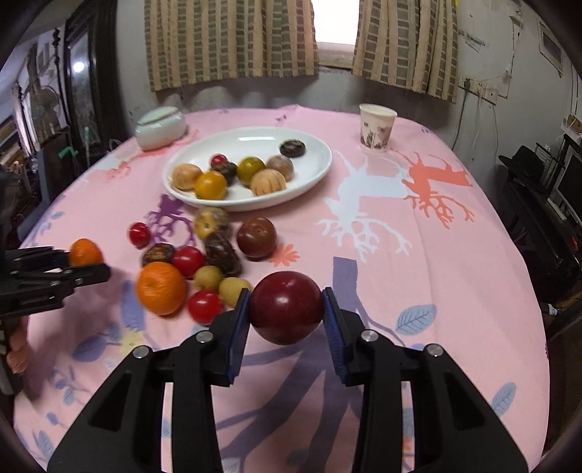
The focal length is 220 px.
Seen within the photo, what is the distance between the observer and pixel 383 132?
1.145ft

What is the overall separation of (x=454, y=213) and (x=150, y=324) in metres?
0.380

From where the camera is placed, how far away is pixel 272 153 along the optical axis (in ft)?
1.220

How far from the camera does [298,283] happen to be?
0.102m

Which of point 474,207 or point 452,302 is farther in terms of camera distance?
point 474,207

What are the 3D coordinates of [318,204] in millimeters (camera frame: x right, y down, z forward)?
(38, -41, 278)

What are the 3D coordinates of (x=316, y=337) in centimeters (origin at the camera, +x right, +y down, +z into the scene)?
(2.2, 7.9, 16.3)

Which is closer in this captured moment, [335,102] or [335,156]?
[335,156]

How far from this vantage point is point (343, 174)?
0.326 meters

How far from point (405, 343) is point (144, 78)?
1.642m

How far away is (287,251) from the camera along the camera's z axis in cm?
22.5

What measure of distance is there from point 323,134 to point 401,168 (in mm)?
185

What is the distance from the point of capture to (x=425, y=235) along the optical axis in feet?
0.741

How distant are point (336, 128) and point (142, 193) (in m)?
0.419

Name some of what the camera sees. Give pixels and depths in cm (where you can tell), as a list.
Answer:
- white plate (317,171)
- dark red plum (286,307): 9.7 cm

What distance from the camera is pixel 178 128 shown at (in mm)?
453

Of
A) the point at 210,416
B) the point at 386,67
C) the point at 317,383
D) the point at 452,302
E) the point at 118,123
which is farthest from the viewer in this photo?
the point at 118,123

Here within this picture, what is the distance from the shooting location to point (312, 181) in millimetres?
252
